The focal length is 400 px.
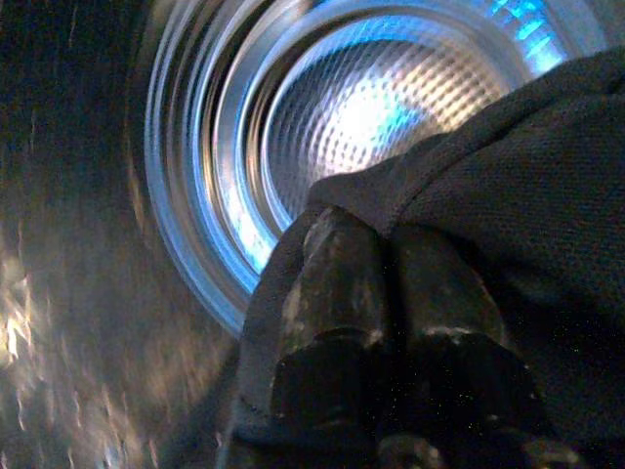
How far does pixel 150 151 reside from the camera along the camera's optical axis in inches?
18.91

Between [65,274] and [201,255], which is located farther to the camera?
[201,255]

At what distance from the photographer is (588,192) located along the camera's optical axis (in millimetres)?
60

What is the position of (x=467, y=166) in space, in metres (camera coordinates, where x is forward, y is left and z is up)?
(0.070, -0.028, 0.011)

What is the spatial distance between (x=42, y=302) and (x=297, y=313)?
408mm

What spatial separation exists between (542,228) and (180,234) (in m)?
0.476

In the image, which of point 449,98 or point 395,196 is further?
point 449,98

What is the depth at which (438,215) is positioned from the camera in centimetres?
7.1

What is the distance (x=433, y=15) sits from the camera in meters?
0.432

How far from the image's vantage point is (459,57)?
44.4cm

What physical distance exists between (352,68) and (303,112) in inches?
3.20

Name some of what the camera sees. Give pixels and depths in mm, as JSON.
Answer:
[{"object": "black garment", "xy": [518, 175], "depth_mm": 65}, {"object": "blue-lit washer drum", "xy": [391, 97], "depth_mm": 478}]

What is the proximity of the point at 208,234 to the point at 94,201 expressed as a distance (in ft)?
0.446

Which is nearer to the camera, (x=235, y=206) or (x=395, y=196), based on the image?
(x=395, y=196)

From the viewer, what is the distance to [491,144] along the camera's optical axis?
0.071 m

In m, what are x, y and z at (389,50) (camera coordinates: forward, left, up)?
(0.460, -0.093, 0.210)

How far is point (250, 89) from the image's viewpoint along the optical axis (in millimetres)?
492

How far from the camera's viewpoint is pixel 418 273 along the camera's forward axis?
6.2 centimetres
